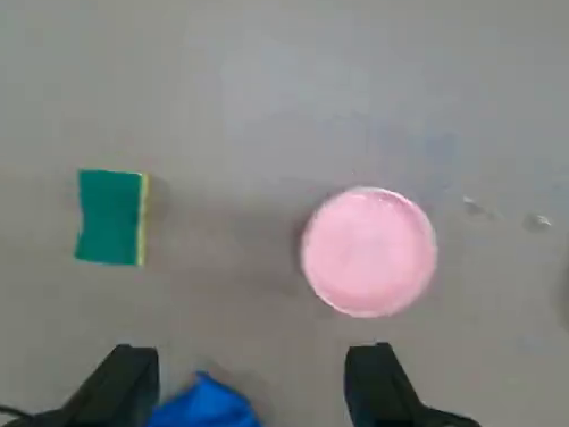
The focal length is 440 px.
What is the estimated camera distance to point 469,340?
0.521 m

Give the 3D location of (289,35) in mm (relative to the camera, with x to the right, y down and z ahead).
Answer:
(5, -189, 467)

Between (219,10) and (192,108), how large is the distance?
106 mm

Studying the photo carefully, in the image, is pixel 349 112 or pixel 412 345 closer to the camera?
pixel 349 112

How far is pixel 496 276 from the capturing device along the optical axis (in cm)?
51.0

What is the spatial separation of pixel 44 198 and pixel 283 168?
27.0cm

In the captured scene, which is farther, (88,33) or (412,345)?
(412,345)

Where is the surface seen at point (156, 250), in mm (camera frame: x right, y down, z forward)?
(-146, 42, 500)

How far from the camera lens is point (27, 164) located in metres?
0.484

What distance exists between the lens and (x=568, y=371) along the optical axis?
0.529 metres

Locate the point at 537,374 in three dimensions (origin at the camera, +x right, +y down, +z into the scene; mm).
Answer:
(307, 195, 529)

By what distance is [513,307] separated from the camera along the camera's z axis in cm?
51.6

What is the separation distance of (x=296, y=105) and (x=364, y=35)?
0.333 feet

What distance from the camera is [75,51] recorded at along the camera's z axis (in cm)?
46.7

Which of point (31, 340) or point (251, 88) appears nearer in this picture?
point (251, 88)

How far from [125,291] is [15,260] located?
130mm

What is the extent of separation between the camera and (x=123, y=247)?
1.557ft

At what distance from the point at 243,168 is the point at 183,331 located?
204 millimetres

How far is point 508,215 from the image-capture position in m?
0.500

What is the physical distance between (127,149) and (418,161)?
322 mm

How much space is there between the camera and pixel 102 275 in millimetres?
504
